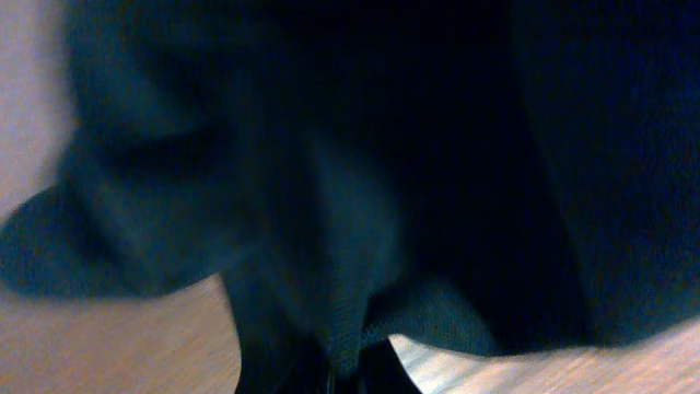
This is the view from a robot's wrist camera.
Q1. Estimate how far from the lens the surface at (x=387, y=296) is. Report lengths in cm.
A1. Approximately 10.0cm

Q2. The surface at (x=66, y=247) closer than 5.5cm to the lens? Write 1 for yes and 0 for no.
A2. 0

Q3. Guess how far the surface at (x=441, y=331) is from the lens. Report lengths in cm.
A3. Approximately 9.7cm

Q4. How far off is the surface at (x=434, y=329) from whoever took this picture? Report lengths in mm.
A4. Approximately 97mm

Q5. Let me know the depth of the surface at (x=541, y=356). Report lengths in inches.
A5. Approximately 3.7in

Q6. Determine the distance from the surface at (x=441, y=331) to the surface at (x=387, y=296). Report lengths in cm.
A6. Approximately 1.7cm

